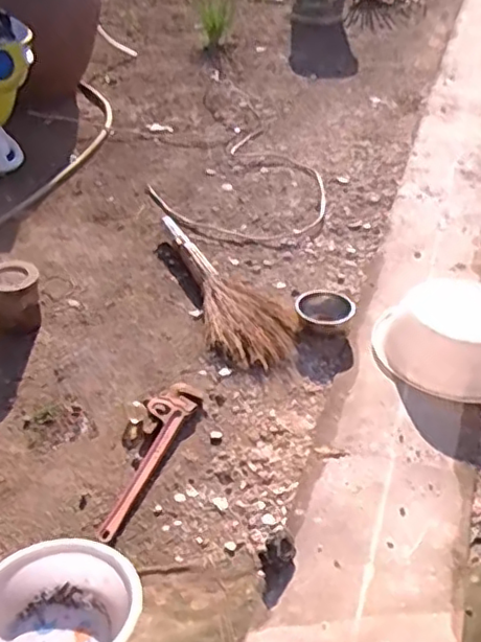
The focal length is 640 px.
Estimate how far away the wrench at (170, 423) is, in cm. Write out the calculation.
Edges: (195, 389), (97, 539)
Real size parallel to the image plane ≈ 35.3 cm
Size in pixels = √((195 - 97)² + (539 - 389)²) = 179 px
Distance = focal length · real size / size in pixels = 640 · 35.3 / 179 = 126.2 cm
